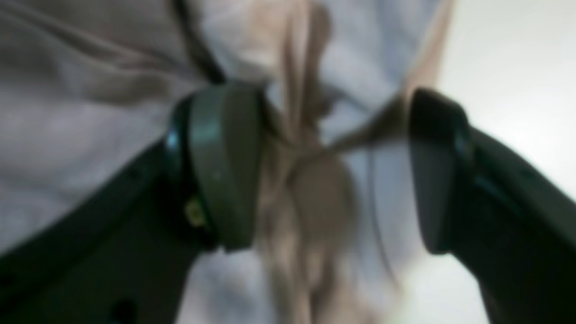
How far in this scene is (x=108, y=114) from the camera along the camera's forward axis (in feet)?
0.404

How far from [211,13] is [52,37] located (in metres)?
0.046

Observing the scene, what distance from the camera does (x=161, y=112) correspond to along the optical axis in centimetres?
12.0

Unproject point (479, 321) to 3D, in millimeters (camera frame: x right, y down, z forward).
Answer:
(66, 55, 132)

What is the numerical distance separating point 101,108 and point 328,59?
6.9 centimetres

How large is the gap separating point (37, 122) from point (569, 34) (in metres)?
0.160

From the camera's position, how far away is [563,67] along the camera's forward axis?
10.9 centimetres

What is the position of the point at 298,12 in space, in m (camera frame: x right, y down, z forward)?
(0.003, -0.040, 0.103)

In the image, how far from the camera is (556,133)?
114mm

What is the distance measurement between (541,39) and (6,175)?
0.167 metres

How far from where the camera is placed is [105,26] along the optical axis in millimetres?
113

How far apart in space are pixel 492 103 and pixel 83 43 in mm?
121

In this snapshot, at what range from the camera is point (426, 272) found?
12.2 centimetres

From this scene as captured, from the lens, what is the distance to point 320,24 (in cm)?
10.4

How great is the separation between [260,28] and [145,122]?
4.6cm

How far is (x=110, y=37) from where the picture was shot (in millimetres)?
114

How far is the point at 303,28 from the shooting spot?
0.104 metres

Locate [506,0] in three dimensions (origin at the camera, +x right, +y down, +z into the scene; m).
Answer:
(0.064, -0.047, 0.106)
